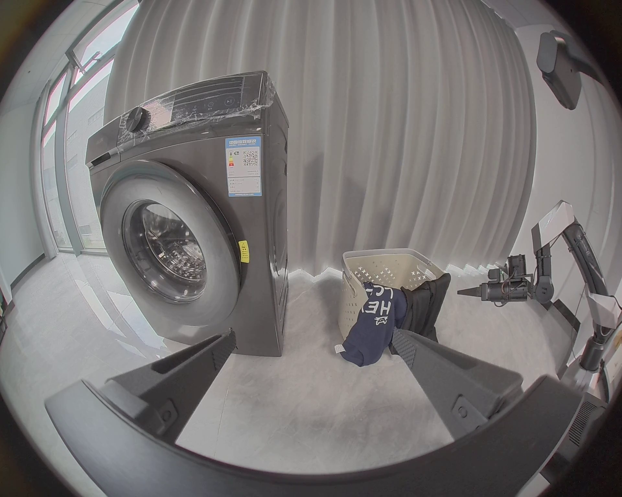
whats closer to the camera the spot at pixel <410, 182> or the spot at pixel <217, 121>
The spot at pixel <217, 121>.
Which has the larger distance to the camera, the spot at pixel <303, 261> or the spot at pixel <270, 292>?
The spot at pixel <303, 261>.
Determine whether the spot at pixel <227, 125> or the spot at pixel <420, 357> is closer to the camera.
The spot at pixel <420, 357>.
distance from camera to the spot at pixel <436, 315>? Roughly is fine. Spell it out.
Fifty-one centimetres.
